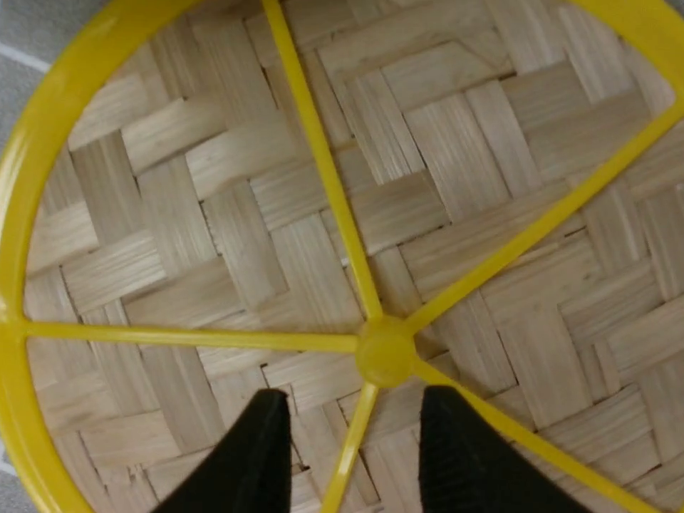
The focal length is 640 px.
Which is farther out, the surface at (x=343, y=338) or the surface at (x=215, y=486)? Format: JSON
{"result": "surface at (x=343, y=338)"}
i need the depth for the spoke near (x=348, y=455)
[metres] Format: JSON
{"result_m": 0.161}
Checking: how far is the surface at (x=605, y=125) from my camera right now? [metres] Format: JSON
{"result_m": 0.166}
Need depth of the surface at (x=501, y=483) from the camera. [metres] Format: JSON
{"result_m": 0.082}
